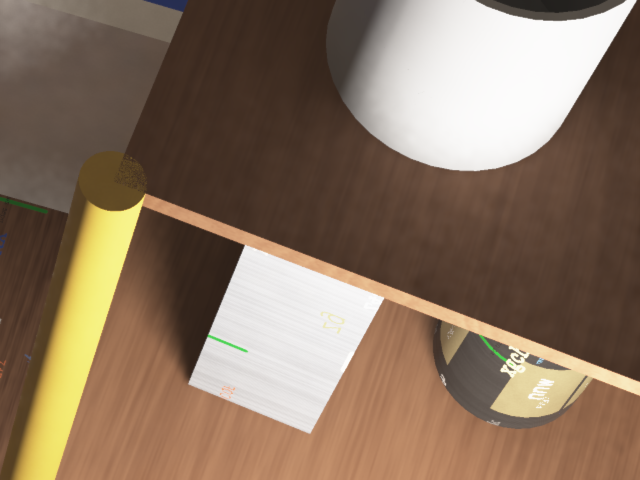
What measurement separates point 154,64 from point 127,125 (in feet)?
0.213

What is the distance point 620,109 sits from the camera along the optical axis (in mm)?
799

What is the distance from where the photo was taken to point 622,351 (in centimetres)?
75.6

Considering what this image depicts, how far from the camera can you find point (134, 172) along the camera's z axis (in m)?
0.748

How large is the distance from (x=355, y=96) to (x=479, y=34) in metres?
0.073

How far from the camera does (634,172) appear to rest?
78.8 centimetres

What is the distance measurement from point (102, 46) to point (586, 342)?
50.6 cm

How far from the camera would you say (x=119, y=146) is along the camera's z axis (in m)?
1.284

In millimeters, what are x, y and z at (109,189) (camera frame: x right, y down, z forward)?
(-66, -16, 743)

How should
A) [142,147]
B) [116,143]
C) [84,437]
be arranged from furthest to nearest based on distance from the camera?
[116,143], [84,437], [142,147]

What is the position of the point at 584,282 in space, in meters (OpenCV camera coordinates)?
(0.085, 0.014, 0.765)

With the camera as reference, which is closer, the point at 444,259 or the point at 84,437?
the point at 444,259

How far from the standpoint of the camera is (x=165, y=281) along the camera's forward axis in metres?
1.037

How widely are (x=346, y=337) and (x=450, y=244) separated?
0.183 m

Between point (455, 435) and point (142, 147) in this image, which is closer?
point (142, 147)

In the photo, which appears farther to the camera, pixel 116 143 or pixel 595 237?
pixel 116 143

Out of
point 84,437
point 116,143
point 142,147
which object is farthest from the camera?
point 116,143

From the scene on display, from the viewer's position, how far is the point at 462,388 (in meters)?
1.024

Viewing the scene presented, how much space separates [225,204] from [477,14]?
10.7cm

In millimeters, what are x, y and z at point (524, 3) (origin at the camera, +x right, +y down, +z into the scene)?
(69, -80, 806)

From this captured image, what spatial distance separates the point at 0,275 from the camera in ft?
4.367

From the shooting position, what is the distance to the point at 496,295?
75.5 cm

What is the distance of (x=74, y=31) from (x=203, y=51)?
1.423ft
